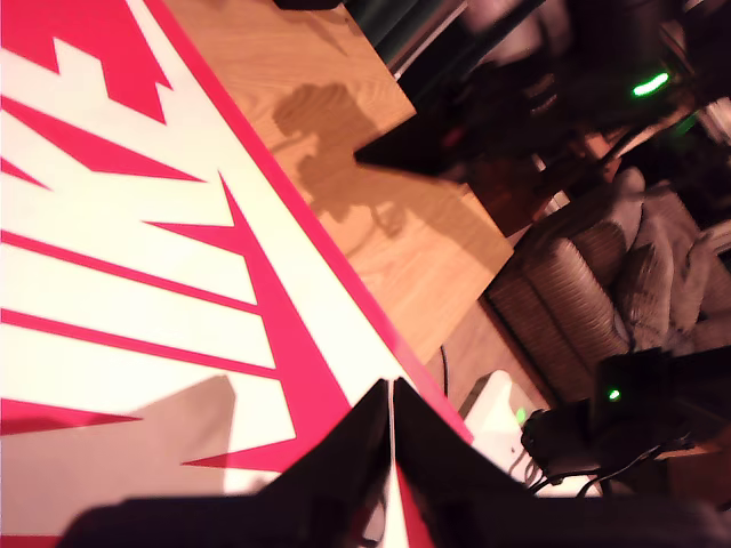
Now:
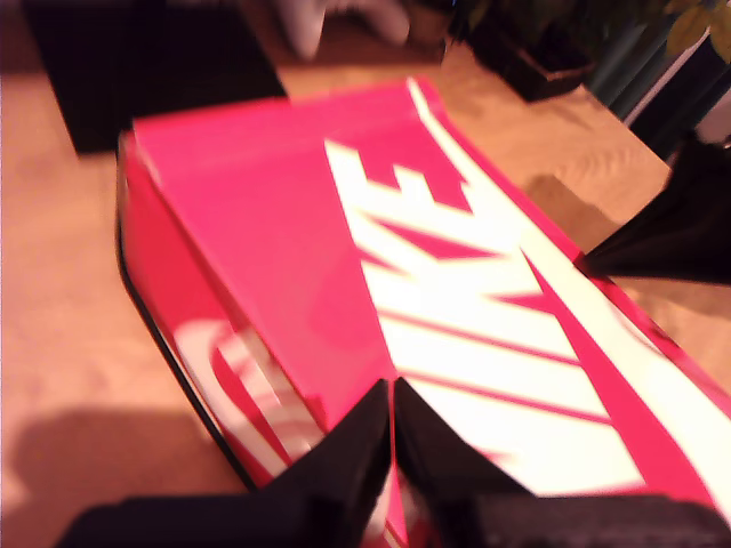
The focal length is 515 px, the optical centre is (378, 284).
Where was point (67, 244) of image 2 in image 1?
out of view
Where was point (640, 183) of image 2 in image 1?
[384, 120]
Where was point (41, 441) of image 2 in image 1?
out of view
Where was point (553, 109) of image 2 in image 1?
[308, 21]
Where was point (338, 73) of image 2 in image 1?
out of view
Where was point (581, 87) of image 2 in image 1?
[341, 7]
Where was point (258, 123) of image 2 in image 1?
out of view
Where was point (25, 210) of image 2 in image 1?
out of view
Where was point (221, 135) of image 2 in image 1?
out of view
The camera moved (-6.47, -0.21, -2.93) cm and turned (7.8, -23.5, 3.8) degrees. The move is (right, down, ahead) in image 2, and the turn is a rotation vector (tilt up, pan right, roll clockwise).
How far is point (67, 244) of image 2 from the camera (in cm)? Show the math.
Match in image 1: out of view, so can't triangulate
Estimated depth ≈ 33.3 cm
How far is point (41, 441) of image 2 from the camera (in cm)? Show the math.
Match in image 1: out of view, so can't triangulate
Estimated depth ≈ 26.9 cm
